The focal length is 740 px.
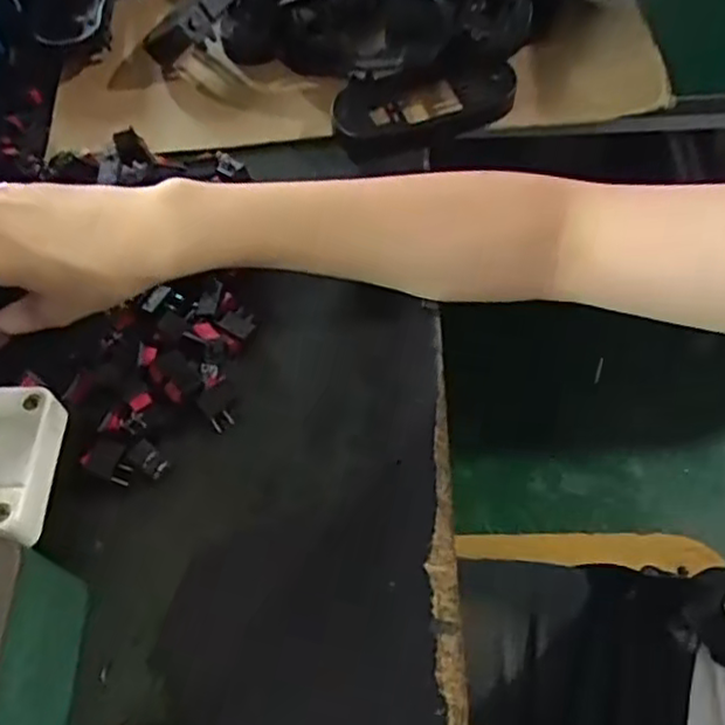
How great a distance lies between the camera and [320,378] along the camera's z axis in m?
0.384

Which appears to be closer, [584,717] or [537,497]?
[584,717]

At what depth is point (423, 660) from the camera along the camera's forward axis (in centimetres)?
31.4

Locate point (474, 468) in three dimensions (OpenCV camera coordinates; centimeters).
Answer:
(16.5, 15.6, 109.6)

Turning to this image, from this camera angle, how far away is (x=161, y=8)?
20.47 inches

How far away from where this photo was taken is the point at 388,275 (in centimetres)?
38.5

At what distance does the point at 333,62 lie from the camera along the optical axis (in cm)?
47.5

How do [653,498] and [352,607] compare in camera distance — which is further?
[653,498]

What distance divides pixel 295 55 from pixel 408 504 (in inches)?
12.27

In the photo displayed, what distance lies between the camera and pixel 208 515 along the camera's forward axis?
0.349 meters

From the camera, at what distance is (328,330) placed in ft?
1.303

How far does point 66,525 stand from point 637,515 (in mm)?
952

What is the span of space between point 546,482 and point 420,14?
2.642 ft

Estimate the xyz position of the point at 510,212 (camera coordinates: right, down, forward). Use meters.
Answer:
(0.076, -0.077, 0.379)

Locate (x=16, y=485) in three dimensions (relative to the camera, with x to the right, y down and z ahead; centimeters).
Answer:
(-14.0, 5.0, 30.1)

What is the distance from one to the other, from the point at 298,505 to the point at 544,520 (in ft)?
2.726

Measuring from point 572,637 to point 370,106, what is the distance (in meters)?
0.362

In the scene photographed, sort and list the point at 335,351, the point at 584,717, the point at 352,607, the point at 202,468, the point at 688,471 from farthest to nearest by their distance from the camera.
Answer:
1. the point at 688,471
2. the point at 584,717
3. the point at 335,351
4. the point at 202,468
5. the point at 352,607

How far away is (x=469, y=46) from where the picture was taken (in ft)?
1.456

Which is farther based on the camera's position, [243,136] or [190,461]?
[243,136]

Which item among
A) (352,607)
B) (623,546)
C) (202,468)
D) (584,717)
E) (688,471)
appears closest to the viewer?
(352,607)

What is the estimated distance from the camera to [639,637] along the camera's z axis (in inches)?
17.71

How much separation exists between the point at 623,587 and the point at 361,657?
26.3 cm
